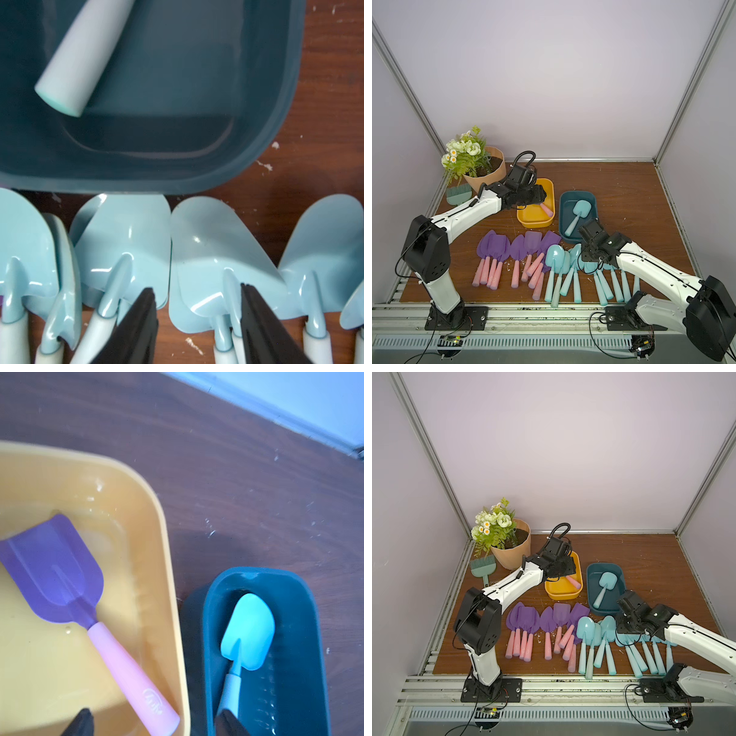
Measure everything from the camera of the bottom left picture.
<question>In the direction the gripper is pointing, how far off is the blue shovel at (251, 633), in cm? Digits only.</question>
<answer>16.0</answer>
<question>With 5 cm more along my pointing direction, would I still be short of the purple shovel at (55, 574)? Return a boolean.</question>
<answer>true</answer>
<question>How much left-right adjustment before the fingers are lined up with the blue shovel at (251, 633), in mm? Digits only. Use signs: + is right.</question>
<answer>126</answer>
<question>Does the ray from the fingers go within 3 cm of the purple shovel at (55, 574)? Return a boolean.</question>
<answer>false</answer>
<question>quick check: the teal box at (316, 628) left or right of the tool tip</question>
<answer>right</answer>
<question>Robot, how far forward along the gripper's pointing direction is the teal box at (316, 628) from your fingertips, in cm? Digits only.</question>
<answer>14.5</answer>
